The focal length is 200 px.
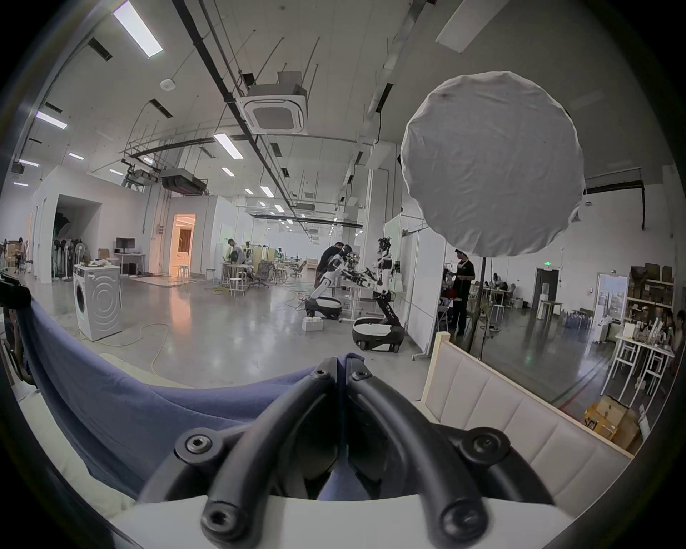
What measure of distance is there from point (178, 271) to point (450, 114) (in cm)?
730.9

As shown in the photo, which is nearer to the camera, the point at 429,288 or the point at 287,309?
the point at 429,288

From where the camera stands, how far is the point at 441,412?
705 millimetres

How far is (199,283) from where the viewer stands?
5.387 meters

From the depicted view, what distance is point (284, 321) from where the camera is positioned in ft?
11.516

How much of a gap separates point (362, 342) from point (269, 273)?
451.9 centimetres

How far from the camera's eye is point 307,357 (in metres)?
2.314

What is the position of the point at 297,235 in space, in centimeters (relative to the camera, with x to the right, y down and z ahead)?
(-154.4, -134.1, 671.3)

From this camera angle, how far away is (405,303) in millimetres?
3471

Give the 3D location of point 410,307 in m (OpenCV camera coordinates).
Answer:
(1.124, 0.542, 3.255)

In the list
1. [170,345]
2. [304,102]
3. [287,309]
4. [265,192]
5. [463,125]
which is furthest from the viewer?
[265,192]

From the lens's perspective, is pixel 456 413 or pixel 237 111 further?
pixel 237 111

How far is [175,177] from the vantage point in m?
4.320

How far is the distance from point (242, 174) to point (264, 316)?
18.565 ft

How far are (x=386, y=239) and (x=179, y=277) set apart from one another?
6354 millimetres

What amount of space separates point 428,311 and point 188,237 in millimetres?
7589

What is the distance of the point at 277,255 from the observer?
20.997ft

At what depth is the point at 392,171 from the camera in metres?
5.696

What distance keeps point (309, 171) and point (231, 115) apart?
3.860m

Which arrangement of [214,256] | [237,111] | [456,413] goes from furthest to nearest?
1. [214,256]
2. [237,111]
3. [456,413]

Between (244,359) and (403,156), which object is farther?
(244,359)

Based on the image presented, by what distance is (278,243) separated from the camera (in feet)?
21.724

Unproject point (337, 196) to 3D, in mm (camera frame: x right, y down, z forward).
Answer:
(-209, -2859, 7058)
